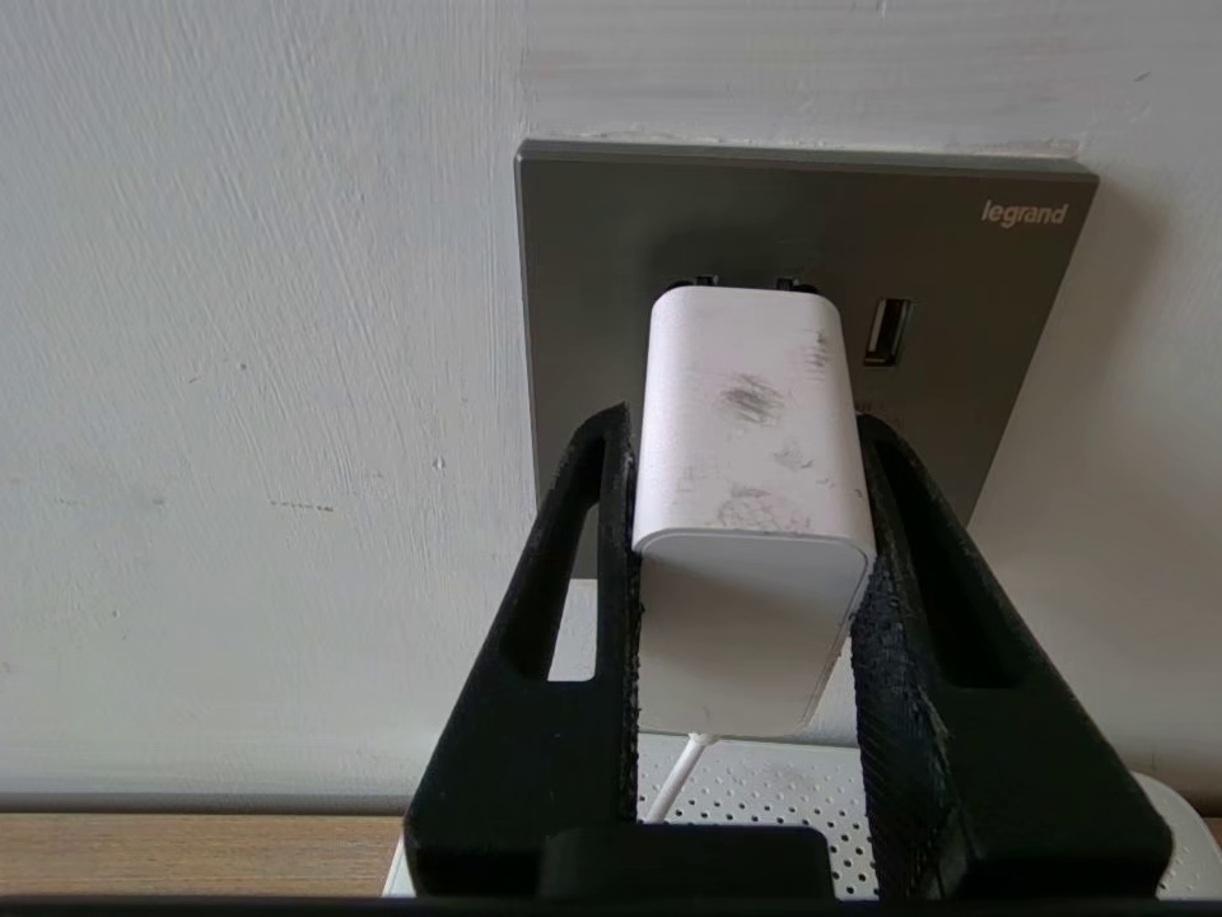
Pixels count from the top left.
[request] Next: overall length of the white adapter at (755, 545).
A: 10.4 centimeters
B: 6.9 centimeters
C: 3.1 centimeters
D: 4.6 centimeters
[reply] B
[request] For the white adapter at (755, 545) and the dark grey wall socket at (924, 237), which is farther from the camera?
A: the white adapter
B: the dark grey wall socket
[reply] B
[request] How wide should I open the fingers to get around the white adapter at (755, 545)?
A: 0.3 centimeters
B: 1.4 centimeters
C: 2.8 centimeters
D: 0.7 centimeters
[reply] C
